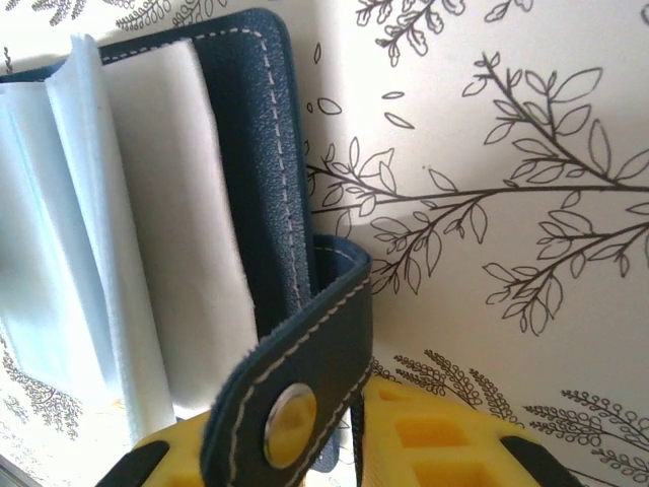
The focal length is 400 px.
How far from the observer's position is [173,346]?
93 mm

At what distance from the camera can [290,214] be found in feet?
0.245

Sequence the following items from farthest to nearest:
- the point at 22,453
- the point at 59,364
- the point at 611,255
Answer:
the point at 22,453
the point at 59,364
the point at 611,255

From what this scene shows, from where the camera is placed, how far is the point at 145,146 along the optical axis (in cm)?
7.8

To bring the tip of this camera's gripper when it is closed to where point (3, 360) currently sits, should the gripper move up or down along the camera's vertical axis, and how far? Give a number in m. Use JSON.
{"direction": "down", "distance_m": 0.021}

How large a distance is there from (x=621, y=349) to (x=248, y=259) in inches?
2.73

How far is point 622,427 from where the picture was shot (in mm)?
70

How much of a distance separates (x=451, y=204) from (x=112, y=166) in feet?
0.207

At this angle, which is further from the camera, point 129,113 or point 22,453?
point 22,453

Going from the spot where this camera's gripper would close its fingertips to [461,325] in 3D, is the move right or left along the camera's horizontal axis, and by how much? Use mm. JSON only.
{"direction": "right", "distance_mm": 25}

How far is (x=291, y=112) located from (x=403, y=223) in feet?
0.096

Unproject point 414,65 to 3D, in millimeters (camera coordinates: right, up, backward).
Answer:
(15, 30, -67)

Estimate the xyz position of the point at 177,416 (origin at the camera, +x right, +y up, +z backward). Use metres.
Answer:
(-0.039, -0.045, -0.101)

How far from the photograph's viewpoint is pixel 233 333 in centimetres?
8.4

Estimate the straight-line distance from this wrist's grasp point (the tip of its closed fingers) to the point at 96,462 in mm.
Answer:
149

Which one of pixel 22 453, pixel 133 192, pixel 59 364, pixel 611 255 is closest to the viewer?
pixel 611 255

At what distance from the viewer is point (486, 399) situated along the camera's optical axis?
8.0 cm

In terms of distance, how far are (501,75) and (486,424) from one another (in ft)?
0.187

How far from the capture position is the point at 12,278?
0.116 metres

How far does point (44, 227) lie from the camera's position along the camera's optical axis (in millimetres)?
97

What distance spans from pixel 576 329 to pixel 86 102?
9.6cm

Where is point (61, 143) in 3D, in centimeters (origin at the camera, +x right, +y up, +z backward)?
(-5.7, 2.1, -8.4)

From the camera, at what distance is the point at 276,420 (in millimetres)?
55

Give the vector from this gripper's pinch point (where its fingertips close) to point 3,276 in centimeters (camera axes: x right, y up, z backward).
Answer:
(-9.9, 2.6, -2.5)

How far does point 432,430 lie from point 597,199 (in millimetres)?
48

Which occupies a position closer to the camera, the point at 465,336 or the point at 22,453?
the point at 465,336
